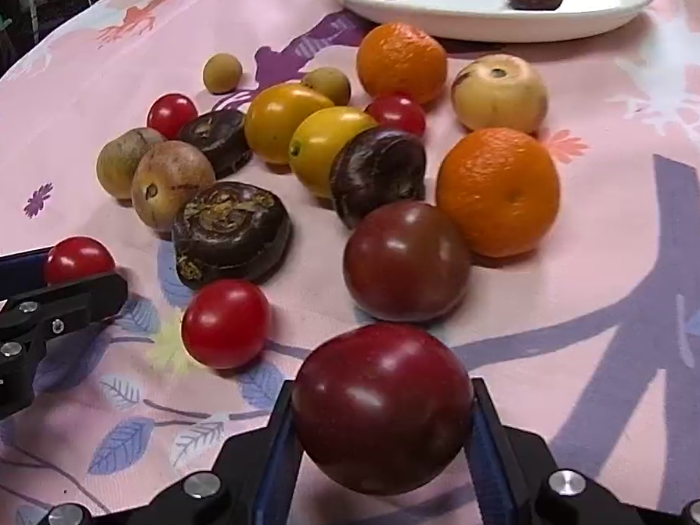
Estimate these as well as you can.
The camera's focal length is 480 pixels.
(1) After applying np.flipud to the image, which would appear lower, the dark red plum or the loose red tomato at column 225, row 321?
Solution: the loose red tomato
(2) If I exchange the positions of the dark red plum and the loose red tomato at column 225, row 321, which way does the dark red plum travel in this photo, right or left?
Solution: left
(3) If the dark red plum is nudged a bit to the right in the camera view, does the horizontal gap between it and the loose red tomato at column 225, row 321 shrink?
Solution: no
